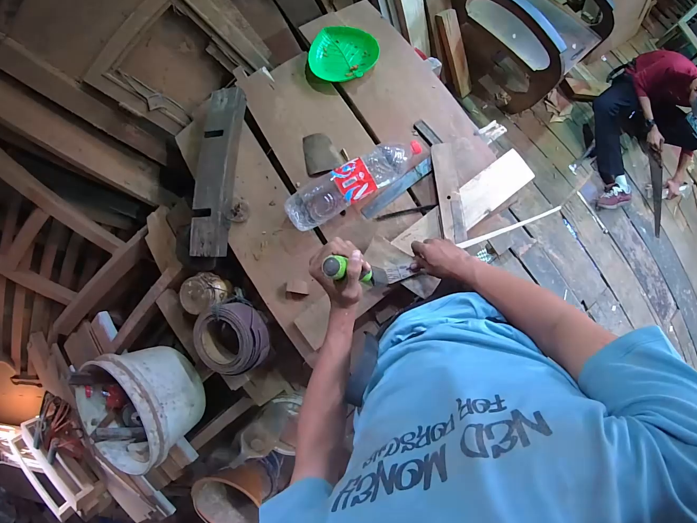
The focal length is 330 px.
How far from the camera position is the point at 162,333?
51.61 inches

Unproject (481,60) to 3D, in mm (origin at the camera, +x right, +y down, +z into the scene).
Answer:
(606, -979, 1251)

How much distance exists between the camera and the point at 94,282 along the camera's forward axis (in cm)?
104.1

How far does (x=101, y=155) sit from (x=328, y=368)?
891 millimetres

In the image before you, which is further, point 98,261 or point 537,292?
point 98,261

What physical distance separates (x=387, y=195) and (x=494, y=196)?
0.802 feet

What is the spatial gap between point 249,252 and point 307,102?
400mm

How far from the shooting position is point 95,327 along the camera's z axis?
1028mm

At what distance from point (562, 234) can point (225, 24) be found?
5.156 feet

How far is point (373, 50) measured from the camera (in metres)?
0.725

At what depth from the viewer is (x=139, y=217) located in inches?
43.12

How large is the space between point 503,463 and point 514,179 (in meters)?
0.675

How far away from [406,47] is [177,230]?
0.821 m

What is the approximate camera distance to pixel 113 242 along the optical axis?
3.109 ft

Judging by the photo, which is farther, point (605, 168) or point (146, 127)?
point (605, 168)

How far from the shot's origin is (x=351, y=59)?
741mm

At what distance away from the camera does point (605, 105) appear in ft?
3.627

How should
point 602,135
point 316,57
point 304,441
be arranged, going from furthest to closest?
point 602,135
point 316,57
point 304,441

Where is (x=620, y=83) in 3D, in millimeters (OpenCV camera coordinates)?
(1475, -1042, 1133)

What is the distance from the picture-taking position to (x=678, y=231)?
3.732ft

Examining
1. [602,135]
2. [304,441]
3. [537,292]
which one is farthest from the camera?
[602,135]

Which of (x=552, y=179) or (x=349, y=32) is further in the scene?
(x=552, y=179)

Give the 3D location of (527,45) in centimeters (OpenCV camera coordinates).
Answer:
(67.7, -87.4, 93.9)
